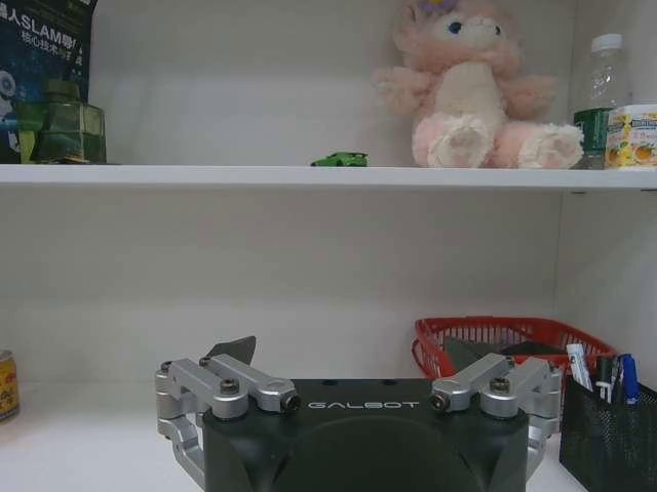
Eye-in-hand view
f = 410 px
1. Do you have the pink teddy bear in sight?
Yes.
